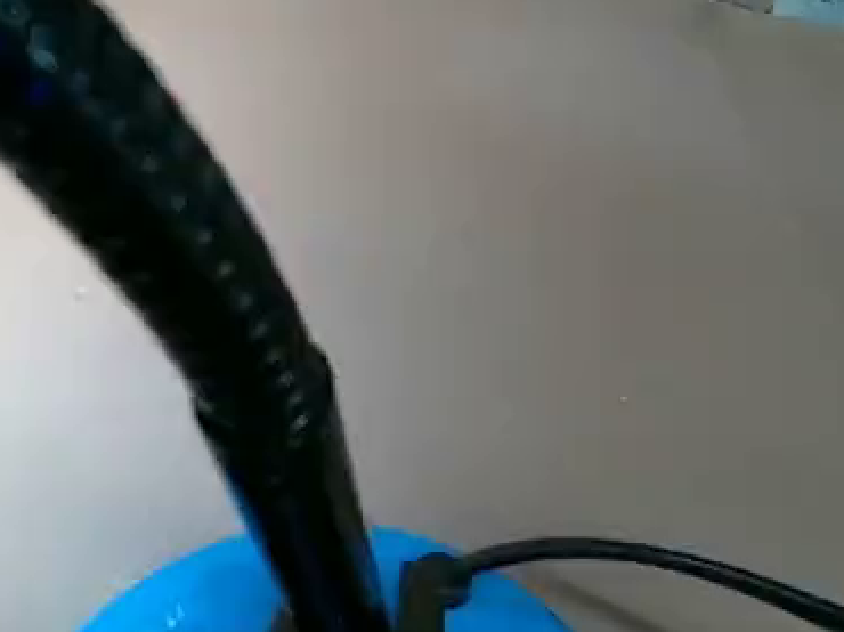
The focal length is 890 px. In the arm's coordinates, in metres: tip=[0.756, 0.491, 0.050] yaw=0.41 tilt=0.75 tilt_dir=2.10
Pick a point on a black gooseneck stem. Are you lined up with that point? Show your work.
Black gooseneck stem: pixel (122, 174)
Where the gripper would land if it went straight down: (372, 600)
Offset right in the image ≈ 0.004 m
Offset up in the image ≈ -0.011 m (as if seen from straight overhead; perspective puts the point's pixel above the landing spot)
Image right, in the arm's axes = (cos(yaw), sin(yaw)) = (cos(0.41), sin(0.41)) = (0.917, 0.399)
Image up, in the arm's axes = (-sin(yaw), cos(yaw)) = (-0.399, 0.917)
Move = offset right * image right + offset up * image up = 0.004 * (0.917, 0.399) + (-0.011) * (-0.399, 0.917) = (0.008, -0.008) m
New position = tip + move = (0.756, 0.491) + (0.008, -0.008) = (0.764, 0.483) m
Distance to move = sqrt(0.008^2 + (-0.008)^2) = 0.011 m
Lined up (within 0.02 m)? 0.011 < 0.02, so yes
